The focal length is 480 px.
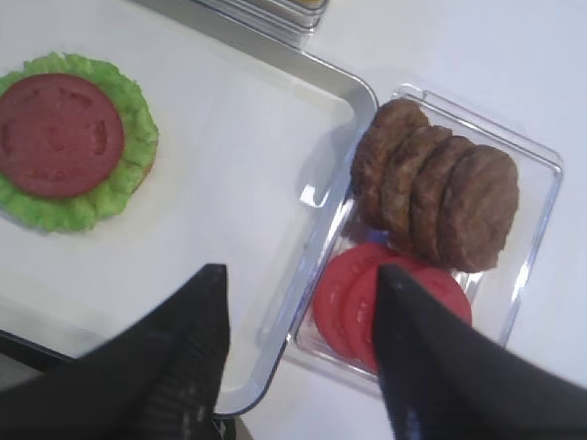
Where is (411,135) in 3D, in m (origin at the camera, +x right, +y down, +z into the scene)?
(0.078, -0.056, 0.318)

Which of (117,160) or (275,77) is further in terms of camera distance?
(275,77)

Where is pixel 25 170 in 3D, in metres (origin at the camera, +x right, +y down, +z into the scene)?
(-0.166, -0.031, 0.305)

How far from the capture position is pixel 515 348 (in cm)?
37.0

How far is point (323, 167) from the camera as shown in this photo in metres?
0.363

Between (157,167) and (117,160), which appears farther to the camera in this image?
(157,167)

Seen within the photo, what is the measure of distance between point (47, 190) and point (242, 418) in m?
0.196

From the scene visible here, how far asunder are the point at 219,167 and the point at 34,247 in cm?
13.3

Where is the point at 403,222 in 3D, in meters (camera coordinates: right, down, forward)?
(0.072, 0.002, 0.313)

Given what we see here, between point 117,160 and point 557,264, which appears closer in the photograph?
point 117,160

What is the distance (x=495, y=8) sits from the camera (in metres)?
0.401

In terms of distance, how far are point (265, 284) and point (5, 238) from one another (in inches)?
6.89

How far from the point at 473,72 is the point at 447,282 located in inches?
6.91

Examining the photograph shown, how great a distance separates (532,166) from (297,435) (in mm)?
273

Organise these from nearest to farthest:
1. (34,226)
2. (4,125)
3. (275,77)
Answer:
(4,125) → (34,226) → (275,77)

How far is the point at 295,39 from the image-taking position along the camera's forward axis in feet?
1.128

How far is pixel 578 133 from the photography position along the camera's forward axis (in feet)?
1.308

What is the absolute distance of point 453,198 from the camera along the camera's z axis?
308mm

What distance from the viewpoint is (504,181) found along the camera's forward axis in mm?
338

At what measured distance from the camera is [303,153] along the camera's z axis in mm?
362

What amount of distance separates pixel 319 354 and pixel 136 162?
18.1cm

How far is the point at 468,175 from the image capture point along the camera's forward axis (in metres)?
0.308

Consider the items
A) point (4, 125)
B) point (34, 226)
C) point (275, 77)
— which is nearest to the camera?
point (4, 125)
